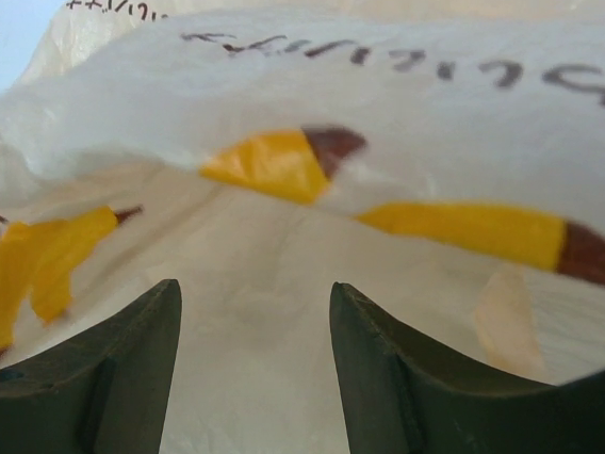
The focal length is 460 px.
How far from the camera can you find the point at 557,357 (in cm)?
18.1

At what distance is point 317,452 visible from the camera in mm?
205

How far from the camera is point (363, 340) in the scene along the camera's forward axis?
10.1cm

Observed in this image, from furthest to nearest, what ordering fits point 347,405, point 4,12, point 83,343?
point 4,12
point 347,405
point 83,343

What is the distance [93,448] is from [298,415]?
152 mm

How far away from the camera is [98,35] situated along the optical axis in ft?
0.718

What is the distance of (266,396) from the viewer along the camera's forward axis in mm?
211

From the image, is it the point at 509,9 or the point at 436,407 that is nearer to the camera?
the point at 436,407

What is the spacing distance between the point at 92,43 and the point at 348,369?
199 millimetres

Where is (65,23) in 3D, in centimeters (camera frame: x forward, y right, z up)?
(22.4, -12.0, 10.3)

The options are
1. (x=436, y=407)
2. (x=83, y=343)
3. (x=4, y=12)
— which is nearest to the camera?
(x=436, y=407)

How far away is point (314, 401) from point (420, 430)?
15.0cm

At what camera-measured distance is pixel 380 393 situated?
3.42 inches

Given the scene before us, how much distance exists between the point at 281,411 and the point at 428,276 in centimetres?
9.0

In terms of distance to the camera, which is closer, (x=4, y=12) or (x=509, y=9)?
(x=509, y=9)

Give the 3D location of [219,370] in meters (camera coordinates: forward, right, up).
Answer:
(0.217, -0.040, -0.068)

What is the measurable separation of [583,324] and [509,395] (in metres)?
0.161

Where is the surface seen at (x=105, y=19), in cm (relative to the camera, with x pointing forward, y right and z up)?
(21.9, -9.6, 10.2)

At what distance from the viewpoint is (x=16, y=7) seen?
0.427m

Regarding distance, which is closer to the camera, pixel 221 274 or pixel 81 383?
pixel 81 383

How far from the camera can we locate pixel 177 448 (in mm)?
210

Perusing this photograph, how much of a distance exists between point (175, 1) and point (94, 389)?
7.90 inches

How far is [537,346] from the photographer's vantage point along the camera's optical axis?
0.182 meters
